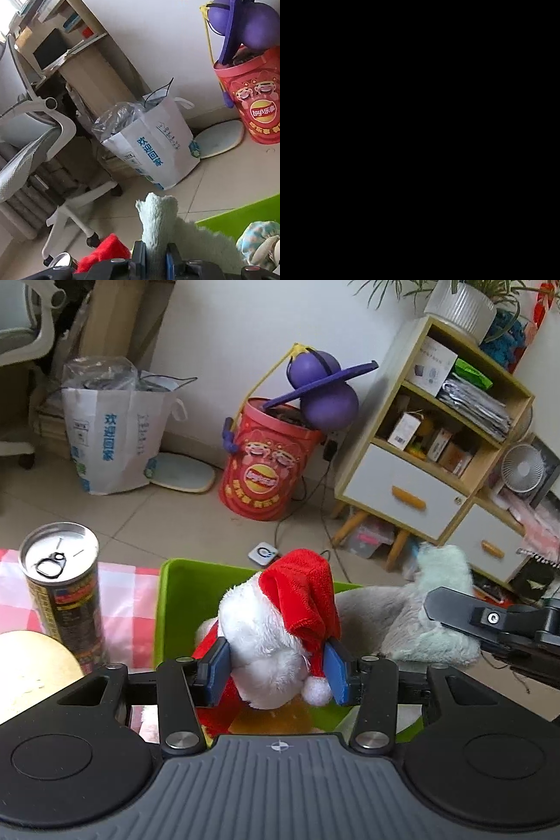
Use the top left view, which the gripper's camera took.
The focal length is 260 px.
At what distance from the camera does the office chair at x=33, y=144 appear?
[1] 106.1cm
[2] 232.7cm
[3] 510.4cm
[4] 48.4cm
1
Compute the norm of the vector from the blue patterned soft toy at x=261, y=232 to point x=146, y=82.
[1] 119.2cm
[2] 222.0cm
1
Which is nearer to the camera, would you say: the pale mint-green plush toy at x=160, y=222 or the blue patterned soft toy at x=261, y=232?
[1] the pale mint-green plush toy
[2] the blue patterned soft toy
1
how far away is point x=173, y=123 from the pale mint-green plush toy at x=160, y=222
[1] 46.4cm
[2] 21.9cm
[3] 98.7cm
3
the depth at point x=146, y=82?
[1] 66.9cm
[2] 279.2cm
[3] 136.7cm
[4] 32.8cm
3
